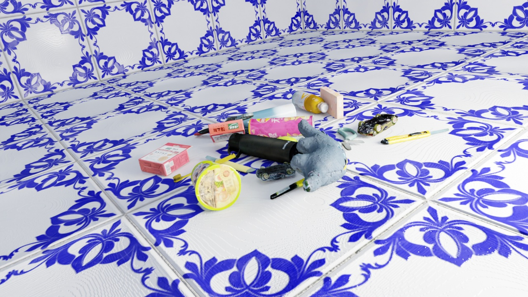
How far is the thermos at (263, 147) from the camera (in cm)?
111.1
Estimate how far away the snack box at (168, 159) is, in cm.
116.5
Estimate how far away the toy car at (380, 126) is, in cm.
118.8
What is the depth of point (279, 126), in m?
1.20
